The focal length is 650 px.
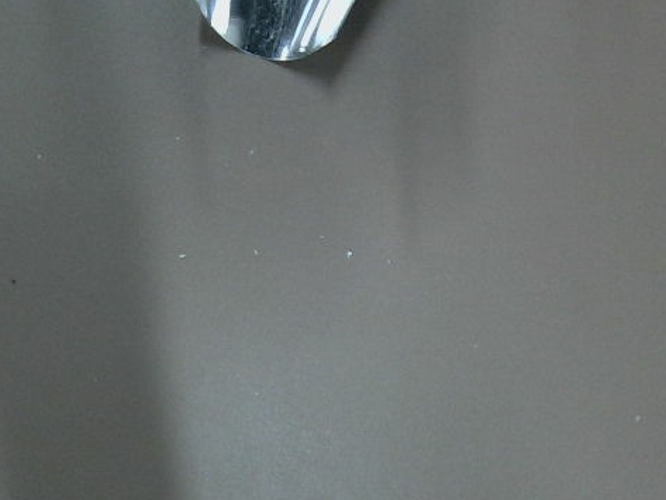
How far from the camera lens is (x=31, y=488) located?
321mm

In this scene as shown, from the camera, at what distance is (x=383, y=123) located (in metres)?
0.322

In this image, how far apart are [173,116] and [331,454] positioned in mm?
187

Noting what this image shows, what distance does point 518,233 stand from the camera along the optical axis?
13.12 inches

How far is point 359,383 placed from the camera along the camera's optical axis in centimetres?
33.2

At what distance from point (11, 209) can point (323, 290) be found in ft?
0.511

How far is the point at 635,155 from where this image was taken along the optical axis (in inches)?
13.20

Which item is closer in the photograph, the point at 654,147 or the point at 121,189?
the point at 121,189

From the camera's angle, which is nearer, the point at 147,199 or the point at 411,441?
the point at 147,199

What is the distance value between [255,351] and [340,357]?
0.141ft

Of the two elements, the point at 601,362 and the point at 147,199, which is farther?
the point at 601,362

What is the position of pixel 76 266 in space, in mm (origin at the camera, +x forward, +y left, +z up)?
(314, 125, -8)

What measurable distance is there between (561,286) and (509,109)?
94 millimetres

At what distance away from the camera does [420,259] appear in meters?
0.330

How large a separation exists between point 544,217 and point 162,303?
0.644 feet

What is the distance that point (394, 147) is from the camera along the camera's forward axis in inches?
12.73

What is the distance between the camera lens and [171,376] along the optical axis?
1.059 ft

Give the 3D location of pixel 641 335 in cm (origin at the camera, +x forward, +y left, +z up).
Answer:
(34.4, -16.1, -4.5)

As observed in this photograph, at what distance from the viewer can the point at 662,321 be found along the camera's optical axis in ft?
1.131

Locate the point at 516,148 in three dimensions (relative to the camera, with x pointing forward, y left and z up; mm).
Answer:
(329, -91, 50)

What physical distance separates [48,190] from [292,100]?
12.5 centimetres
